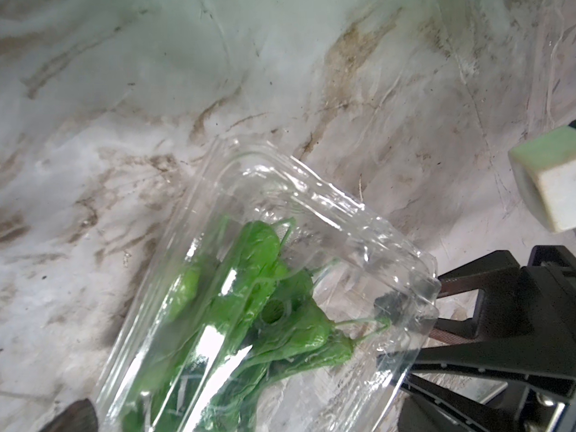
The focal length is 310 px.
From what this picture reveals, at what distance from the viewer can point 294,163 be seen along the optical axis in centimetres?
17.3

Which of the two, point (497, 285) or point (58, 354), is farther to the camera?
point (497, 285)

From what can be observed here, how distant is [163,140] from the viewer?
0.132 m

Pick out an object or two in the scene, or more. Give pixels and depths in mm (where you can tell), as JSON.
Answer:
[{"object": "container", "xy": [296, 219]}, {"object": "small green peppers", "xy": [243, 296], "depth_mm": 128}]

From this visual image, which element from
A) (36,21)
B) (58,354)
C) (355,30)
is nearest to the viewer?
(36,21)

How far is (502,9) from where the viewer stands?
0.231m

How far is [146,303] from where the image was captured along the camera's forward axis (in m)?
0.146

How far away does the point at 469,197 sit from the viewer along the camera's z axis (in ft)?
0.899

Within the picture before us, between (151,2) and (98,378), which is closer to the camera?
(151,2)

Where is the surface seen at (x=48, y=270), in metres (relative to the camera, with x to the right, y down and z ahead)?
(-0.102, 0.022, 0.119)

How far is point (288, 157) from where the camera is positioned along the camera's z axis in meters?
0.170

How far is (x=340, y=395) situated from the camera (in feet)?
0.838

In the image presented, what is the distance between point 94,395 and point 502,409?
0.204 m

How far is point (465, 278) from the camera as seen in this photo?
0.198 metres

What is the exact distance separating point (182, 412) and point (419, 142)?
0.208 meters

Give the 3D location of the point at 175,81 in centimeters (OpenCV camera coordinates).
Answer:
(-4.8, -5.3, 13.0)

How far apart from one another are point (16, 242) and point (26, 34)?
0.072m

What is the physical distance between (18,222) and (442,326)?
24.9 cm
